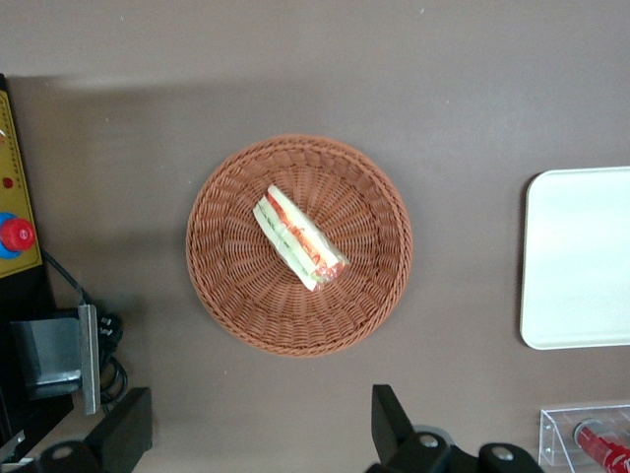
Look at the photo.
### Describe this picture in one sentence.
A wrapped sandwich lies in a round woven basket on a grey surface, with a white tray to the right, a red button on a yellow panel to the left, and dark gripper parts along the bottom.

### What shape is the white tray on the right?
Rectangular with rounded corners

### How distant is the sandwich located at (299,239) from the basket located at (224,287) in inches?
6.1 inches.

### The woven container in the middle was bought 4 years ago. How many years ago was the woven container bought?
4 years ago

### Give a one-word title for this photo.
Lunch

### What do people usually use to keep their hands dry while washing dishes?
Rubber gloves

